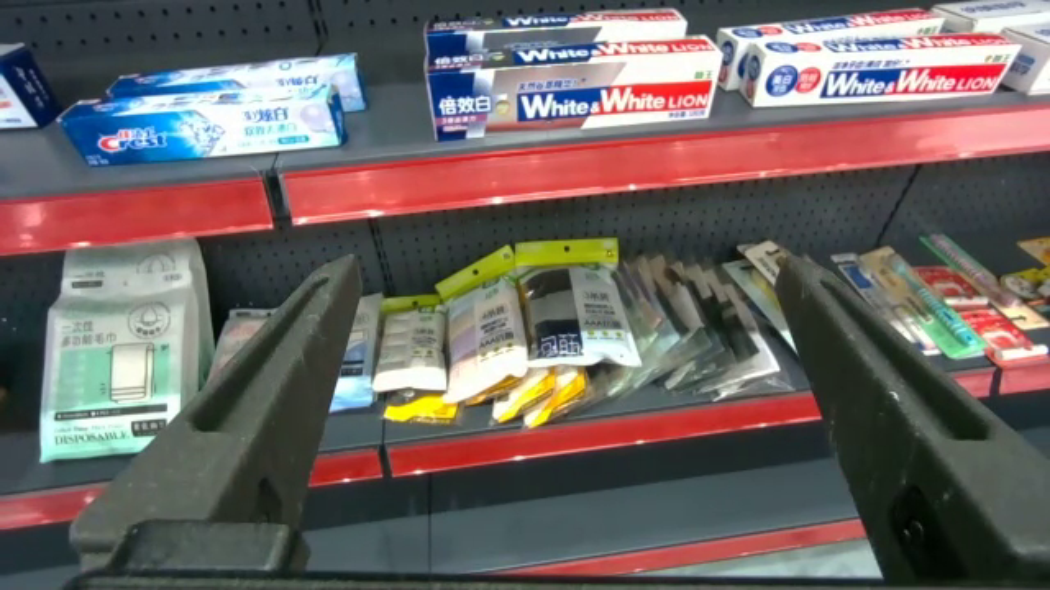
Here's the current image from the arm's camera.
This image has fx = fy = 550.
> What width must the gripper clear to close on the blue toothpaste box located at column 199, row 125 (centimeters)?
4.6 centimeters
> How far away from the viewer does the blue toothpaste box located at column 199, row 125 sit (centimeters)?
41.3 centimeters
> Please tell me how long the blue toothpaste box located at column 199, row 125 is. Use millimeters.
200 millimeters
